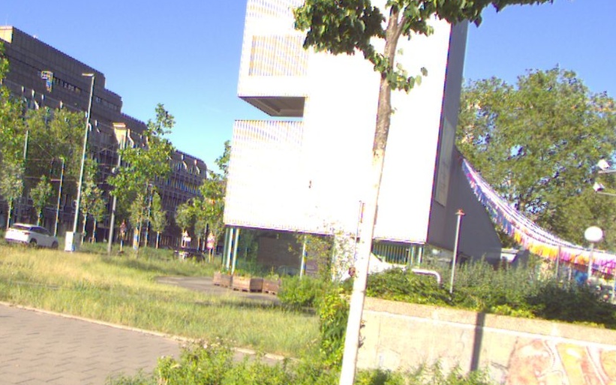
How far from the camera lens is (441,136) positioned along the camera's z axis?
33983mm

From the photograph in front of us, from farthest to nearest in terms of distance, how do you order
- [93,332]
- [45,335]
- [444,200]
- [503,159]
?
[503,159] → [444,200] → [93,332] → [45,335]

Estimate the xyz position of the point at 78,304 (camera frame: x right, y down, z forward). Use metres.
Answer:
(-3.60, 1.68, 11.15)

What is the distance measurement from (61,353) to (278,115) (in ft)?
109

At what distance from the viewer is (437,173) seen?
33.8 meters

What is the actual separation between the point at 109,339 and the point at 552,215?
266 feet

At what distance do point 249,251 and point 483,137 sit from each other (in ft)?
127

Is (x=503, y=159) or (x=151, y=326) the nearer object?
(x=151, y=326)

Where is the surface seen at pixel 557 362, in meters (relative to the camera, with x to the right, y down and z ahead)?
(2.59, 1.78, 8.52)

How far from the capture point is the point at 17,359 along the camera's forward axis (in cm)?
688

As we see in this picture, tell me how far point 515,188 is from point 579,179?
520 cm

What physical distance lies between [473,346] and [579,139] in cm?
6780

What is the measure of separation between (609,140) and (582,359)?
71196 millimetres

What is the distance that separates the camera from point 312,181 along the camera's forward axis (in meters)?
34.8

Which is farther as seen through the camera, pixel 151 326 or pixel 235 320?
pixel 235 320

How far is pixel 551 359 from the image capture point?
28.0ft

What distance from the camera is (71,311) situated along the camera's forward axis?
35.2 feet

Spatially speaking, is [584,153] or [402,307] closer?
[402,307]

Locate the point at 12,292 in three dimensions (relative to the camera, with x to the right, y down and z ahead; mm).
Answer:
(-5017, 1618, 11890)

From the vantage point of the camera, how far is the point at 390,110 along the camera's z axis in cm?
551

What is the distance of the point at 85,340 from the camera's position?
868 cm

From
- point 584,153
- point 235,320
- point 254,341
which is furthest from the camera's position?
point 584,153

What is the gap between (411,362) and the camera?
353 inches
